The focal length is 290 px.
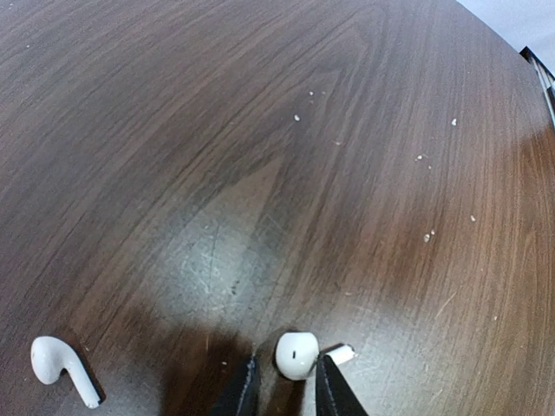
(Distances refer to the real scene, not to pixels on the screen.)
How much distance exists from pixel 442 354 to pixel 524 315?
8.2 cm

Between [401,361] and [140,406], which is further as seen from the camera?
[401,361]

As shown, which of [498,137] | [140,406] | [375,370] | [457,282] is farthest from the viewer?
[498,137]

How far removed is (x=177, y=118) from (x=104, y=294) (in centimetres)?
8.4

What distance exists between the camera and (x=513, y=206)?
0.169 meters

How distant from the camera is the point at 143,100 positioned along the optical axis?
0.125 meters

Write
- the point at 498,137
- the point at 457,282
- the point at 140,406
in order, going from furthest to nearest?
the point at 498,137 → the point at 457,282 → the point at 140,406

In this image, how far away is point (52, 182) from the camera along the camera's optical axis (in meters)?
0.100

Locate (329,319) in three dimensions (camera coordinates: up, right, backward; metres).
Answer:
(-0.041, 0.018, -0.111)

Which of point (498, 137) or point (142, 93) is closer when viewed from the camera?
point (142, 93)

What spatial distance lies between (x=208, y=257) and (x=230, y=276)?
0.011 metres

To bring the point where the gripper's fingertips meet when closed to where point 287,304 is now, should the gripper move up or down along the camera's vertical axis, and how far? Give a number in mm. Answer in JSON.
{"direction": "up", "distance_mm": 19}

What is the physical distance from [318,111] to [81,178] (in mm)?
121

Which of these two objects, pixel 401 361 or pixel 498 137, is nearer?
pixel 401 361

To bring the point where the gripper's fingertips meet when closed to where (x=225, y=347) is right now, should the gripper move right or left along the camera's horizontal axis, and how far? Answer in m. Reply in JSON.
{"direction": "left", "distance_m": 0.023}

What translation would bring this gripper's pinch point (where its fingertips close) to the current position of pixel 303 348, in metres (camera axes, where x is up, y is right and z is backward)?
(0.005, 0.005, -0.005)

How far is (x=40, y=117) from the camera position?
0.108m

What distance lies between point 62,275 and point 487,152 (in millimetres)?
267

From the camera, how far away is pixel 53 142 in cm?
10.6

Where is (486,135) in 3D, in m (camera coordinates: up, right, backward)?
(0.065, 0.162, -0.190)

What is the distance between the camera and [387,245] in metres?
0.129

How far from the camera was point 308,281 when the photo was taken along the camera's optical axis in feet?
0.375

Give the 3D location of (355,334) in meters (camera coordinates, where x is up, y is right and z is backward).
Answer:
(-0.048, 0.029, -0.111)

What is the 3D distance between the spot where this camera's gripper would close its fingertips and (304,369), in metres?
0.007

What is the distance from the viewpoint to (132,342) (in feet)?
0.294

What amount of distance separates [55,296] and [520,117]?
393mm

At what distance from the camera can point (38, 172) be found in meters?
0.100
